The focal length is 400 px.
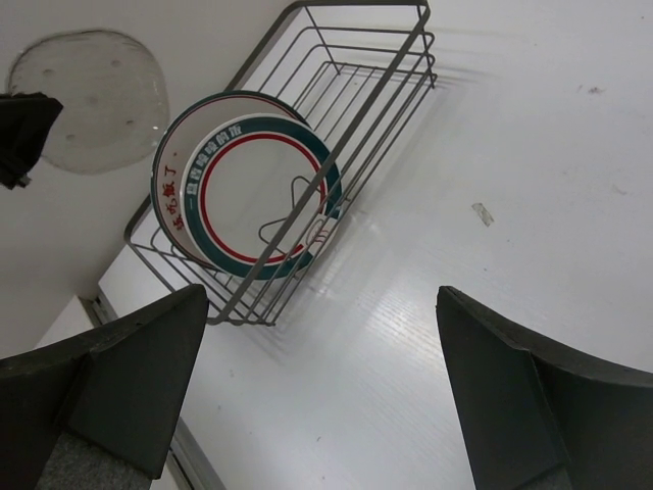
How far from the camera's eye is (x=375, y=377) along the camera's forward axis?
0.388 meters

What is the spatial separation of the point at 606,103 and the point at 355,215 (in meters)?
0.281

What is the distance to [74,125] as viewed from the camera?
40.2 centimetres

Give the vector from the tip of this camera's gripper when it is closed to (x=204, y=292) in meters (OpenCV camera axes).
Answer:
(-0.043, 0.000, 0.000)

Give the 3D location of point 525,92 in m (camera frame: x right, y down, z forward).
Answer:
(0.211, -0.166, 0.440)

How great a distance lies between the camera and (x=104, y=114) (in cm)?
41.6

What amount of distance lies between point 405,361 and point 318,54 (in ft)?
1.740

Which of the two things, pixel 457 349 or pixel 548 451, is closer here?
pixel 548 451

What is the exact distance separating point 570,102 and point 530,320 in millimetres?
233

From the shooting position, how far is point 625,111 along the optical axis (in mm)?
375

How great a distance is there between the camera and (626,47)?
40.2cm

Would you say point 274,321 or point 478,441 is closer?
point 478,441

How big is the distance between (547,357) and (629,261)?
0.311 meters

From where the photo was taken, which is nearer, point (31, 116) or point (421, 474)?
point (421, 474)

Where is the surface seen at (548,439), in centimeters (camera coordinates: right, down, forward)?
(3.8, 3.5, 7.1)

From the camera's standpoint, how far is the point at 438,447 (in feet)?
1.098

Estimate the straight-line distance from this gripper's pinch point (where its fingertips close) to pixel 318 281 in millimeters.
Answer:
324

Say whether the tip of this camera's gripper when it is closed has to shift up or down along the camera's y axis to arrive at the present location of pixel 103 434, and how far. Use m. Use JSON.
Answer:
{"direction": "down", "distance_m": 0.022}

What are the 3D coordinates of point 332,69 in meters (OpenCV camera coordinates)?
(-0.005, -0.274, 0.637)

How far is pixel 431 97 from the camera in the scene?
1.667ft

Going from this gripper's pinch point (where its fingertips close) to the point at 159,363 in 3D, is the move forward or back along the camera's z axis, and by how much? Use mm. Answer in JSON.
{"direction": "back", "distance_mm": 39}

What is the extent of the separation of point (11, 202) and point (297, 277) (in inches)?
19.00

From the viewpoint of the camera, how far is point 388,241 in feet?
1.469

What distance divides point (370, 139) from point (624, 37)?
11.37 inches

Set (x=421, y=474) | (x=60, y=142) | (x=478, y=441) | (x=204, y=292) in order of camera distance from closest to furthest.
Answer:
(x=478, y=441) < (x=204, y=292) < (x=421, y=474) < (x=60, y=142)

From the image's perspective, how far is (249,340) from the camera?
486mm

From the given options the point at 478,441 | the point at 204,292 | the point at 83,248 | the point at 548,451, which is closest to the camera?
the point at 548,451
